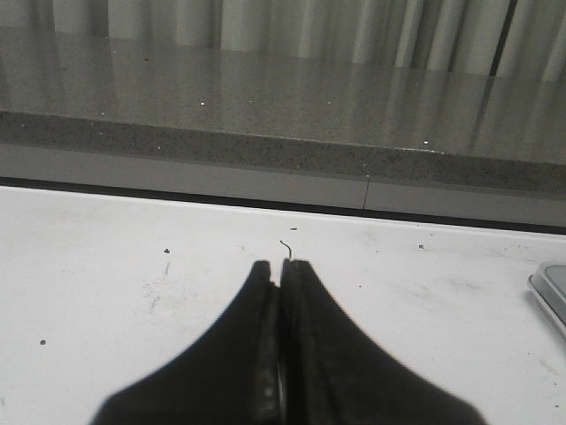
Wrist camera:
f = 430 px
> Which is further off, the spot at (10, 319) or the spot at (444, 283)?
the spot at (444, 283)
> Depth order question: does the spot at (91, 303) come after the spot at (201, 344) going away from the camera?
yes
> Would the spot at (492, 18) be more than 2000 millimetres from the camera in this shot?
no
